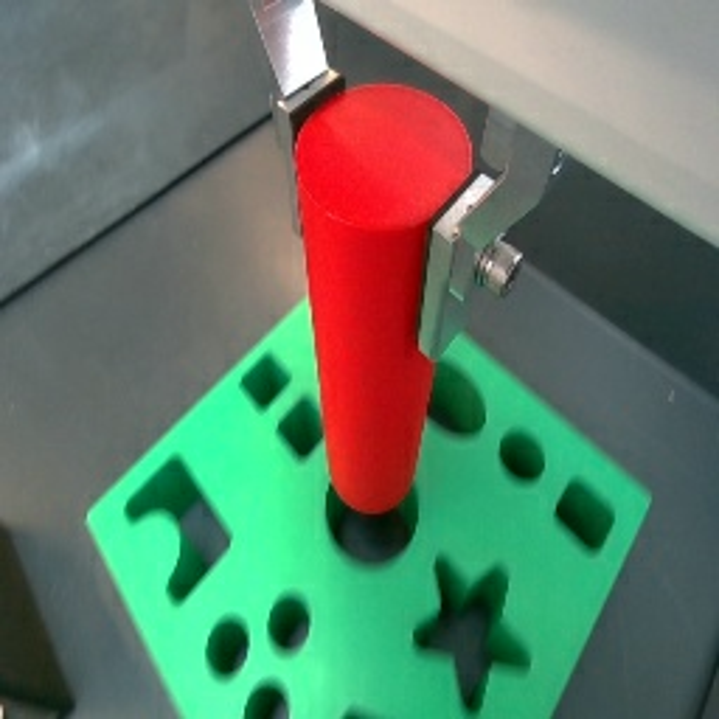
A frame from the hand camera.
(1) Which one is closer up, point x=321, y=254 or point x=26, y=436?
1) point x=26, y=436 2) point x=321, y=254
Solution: 2)
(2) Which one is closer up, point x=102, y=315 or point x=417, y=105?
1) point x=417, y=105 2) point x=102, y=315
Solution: 1)
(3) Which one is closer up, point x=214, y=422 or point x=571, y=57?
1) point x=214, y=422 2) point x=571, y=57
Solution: 2)
